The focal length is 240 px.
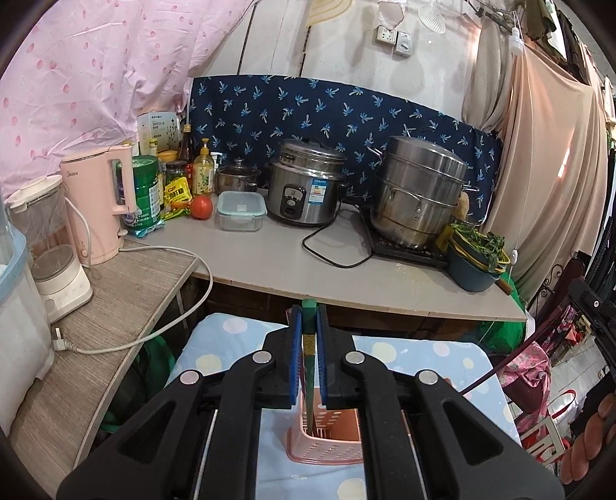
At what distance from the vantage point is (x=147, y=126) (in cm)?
63.4

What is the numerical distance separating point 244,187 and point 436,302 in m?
0.756

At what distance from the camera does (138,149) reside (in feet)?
2.157

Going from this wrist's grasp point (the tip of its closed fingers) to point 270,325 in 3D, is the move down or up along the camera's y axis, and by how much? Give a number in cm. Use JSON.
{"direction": "down", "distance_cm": 11.9}

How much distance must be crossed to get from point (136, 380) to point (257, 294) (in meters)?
0.395

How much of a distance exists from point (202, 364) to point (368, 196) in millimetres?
940

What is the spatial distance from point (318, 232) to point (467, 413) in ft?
2.410

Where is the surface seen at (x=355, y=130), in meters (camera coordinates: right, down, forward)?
(0.190, -0.477, 0.854)

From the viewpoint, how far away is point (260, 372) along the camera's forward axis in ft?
0.229

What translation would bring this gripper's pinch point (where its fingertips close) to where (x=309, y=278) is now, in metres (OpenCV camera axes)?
(0.002, 0.033, 0.423)

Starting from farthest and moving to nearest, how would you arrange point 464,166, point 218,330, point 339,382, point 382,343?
1. point 464,166
2. point 382,343
3. point 218,330
4. point 339,382

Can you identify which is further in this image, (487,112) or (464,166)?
(487,112)

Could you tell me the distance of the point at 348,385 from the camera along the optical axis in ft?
0.223

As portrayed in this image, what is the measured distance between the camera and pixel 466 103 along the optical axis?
2.660 feet

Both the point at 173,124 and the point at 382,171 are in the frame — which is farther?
the point at 173,124

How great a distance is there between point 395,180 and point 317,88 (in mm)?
505

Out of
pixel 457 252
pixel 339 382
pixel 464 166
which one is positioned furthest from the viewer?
pixel 457 252

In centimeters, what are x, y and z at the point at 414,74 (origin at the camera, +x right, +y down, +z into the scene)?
(49.2, -81.1, 79.3)

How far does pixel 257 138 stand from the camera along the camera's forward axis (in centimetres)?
91.6

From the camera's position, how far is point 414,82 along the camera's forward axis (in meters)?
0.815

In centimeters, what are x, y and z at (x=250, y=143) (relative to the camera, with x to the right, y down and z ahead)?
(-25.0, -45.9, 93.2)

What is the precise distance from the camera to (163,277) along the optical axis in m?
0.409

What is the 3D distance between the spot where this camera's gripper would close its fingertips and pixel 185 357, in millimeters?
342

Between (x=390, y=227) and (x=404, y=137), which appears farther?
(x=390, y=227)

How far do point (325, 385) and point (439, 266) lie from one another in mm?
778

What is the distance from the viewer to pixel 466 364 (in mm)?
409

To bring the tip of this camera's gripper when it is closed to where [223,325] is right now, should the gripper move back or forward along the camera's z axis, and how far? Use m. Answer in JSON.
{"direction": "forward", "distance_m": 0.299}
